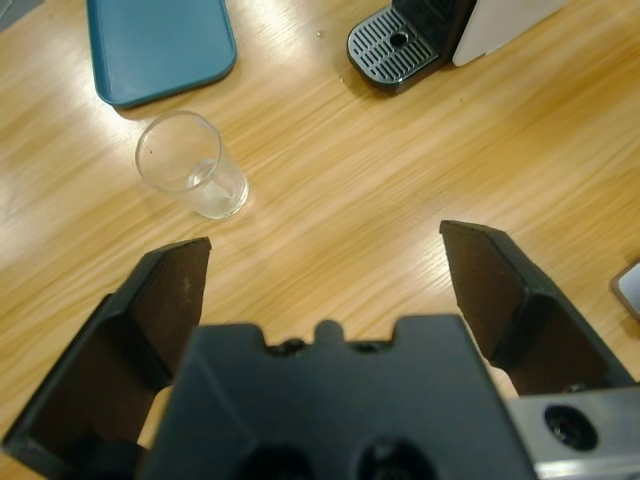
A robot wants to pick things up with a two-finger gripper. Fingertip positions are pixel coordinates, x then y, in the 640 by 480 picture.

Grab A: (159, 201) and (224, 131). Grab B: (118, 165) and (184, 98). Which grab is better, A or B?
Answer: A

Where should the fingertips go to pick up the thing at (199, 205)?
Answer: [[157, 201], [226, 131]]

